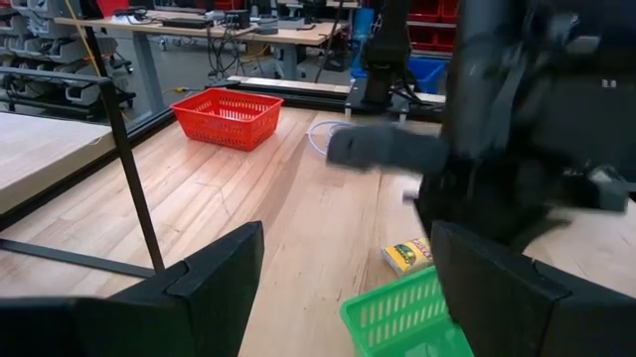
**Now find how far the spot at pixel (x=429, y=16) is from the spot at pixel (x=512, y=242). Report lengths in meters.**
4.37m

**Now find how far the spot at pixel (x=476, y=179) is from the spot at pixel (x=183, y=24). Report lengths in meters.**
2.29m

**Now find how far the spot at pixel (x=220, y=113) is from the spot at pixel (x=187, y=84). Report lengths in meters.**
2.93m

